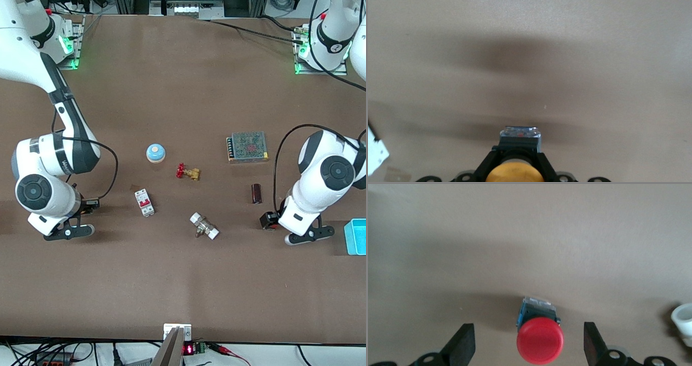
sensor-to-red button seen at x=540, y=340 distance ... 16 centimeters
